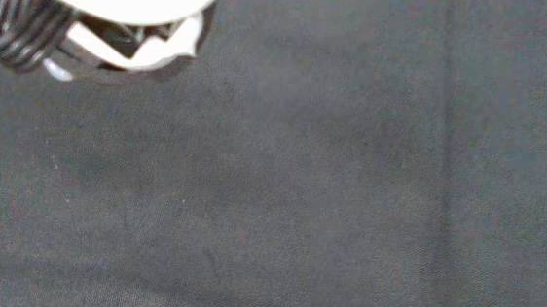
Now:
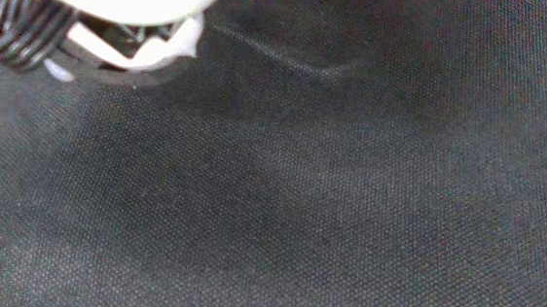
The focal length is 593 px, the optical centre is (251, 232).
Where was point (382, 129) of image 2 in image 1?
[319, 234]
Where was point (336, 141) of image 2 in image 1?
[294, 239]
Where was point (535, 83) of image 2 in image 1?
[402, 211]
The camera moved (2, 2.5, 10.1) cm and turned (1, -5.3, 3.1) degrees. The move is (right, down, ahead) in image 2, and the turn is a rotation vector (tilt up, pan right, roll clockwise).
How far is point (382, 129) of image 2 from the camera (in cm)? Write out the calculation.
In image 1: (319, 234)
Lens distortion: small
With the camera's turn undone = (319, 234) rotated by (-1, 5.3, -3.1) degrees = (376, 239)
Parallax in y = 239 - 129 = 110 px
Pixels from centre = 239 - 232 = 7 px
Depth = (focal length * move down - pixels from centre * move ahead) / parallax = (593 * 2.5 - 7 * 10.1) / 110 = (1482.5 - 70.7) / 110 = 1411.8 / 110 = 12.8 cm
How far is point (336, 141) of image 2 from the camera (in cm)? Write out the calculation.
In image 1: (294, 239)
Lens distortion: small
With the camera's turn undone = (294, 239) rotated by (-1, 5.3, -3.1) degrees = (350, 246)
Parallax in y = 246 - 141 = 105 px
Pixels from centre = 246 - 232 = 14 px
Depth = (focal length * move down - pixels from centre * move ahead) / parallax = (593 * 2.5 - 14 * 10.1) / 105 = (1482.5 - 141.4) / 105 = 1341.1 / 105 = 12.8 cm
